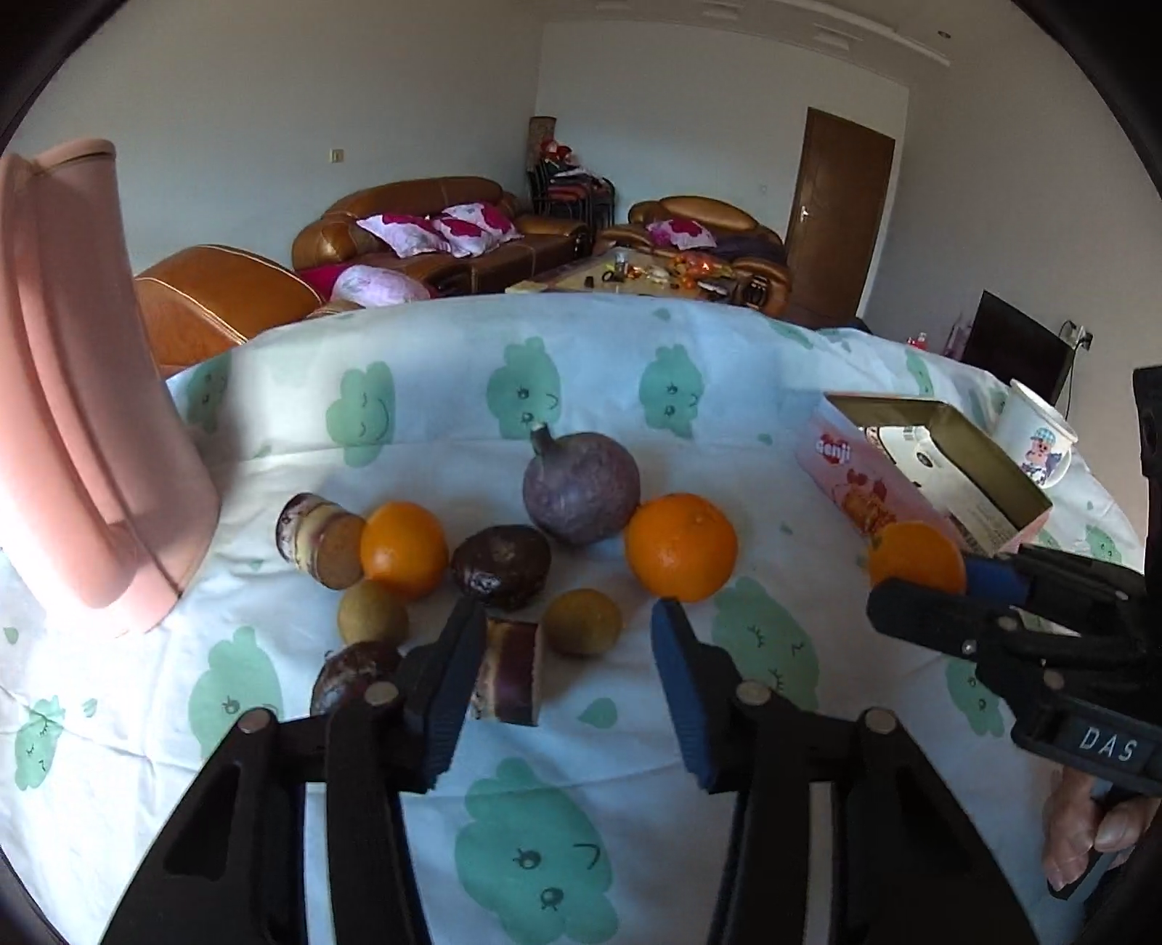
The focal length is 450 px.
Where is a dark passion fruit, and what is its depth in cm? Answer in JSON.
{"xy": [500, 565], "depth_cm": 15.6}
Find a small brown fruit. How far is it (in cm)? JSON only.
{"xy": [583, 622], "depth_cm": 14.7}
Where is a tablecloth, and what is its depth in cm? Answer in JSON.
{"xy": [523, 858], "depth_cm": 9.8}
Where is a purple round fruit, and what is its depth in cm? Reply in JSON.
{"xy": [582, 485], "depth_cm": 16.8}
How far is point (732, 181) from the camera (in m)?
3.112
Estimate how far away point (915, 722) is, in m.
0.127
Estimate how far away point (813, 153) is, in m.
2.664
